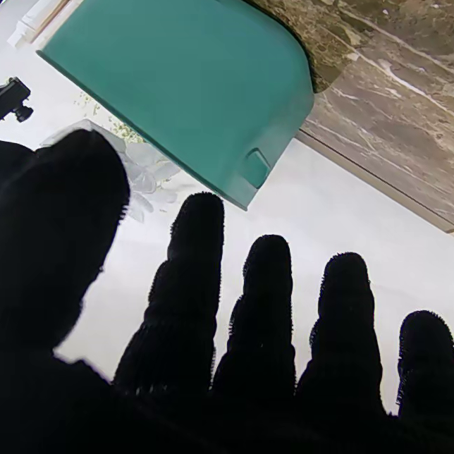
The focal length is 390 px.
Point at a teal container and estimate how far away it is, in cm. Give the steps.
Pixel: (175, 53)
Opposite edges: (140, 134), (244, 1)
Size in the image = √((244 − 140)² + (134 − 1)²) = 169 px
Actual size ≈ 14.2 cm
Depth = focal length × actual size ÷ size in the image = 390 × 14.2 ÷ 169 = 32.8 cm
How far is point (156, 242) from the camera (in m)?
0.726
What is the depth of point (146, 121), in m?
0.319
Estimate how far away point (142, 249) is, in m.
0.731
